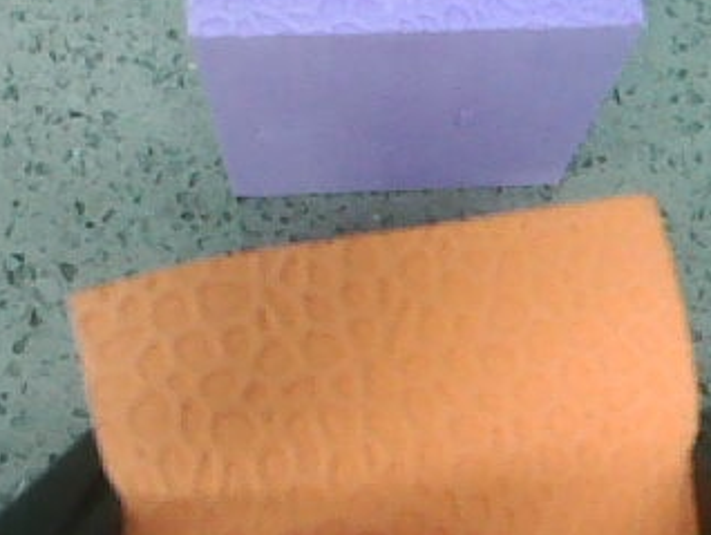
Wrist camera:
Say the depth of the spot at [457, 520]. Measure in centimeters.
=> around 9.8 centimeters
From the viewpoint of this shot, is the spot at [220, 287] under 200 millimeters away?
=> yes
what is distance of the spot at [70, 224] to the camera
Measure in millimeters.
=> around 196 millimeters
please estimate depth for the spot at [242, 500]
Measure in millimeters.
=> around 97 millimeters
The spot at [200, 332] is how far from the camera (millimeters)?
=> around 101 millimeters
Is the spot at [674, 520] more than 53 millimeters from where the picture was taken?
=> yes
